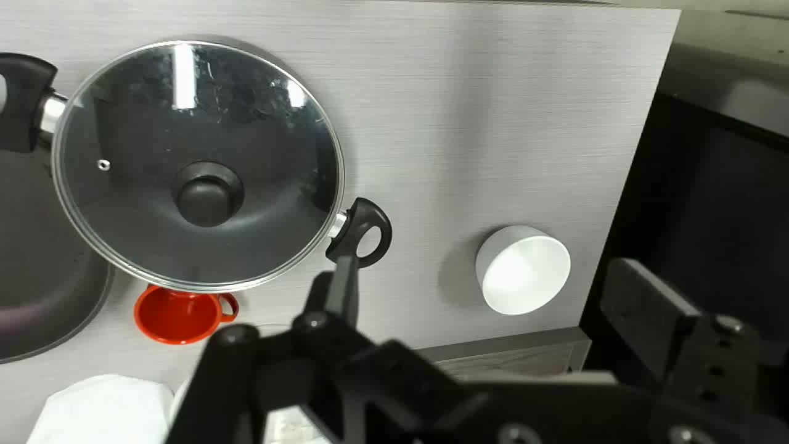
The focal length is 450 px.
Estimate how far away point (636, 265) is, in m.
0.149
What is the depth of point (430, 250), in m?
0.658
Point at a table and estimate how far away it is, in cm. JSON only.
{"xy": [407, 111], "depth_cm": 54.8}
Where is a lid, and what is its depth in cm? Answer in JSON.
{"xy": [141, 123], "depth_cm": 37.3}
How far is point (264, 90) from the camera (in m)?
0.386
